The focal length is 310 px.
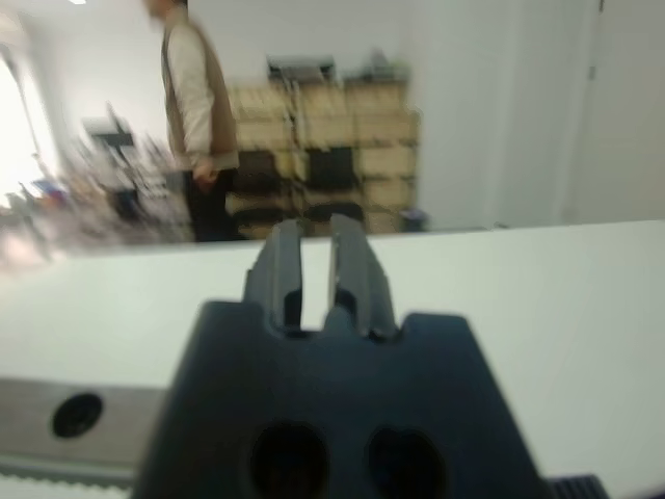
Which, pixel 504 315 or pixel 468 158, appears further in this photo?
pixel 468 158

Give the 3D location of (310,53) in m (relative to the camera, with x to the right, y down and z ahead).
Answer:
(-0.032, -1.568, 2.433)

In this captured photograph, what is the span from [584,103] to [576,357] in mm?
2906

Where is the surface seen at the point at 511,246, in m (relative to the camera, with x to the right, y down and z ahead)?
(0.366, -0.007, 0.568)

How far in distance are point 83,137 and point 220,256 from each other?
3437 mm

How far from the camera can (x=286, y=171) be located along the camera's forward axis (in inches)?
105.18

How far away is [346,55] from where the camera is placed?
7.983ft

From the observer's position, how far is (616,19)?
187.9cm

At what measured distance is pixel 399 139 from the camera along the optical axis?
2.50 meters

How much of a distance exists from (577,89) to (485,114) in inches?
25.74

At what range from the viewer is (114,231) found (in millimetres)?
3289

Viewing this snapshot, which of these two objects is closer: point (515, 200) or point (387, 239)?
point (387, 239)

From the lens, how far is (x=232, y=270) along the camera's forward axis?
0.53 meters

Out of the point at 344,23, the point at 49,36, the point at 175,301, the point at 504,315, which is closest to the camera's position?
the point at 504,315

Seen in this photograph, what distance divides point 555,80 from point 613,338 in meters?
2.80

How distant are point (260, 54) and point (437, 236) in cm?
245.4

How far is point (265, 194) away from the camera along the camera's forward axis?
2.46m

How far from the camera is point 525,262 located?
495 millimetres

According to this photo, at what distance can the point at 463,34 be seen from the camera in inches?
88.43

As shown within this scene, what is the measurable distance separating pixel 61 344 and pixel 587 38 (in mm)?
3320

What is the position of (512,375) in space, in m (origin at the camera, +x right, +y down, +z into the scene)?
(0.170, 0.107, 0.262)

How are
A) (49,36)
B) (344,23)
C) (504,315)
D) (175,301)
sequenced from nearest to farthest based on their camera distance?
(504,315) < (175,301) < (344,23) < (49,36)
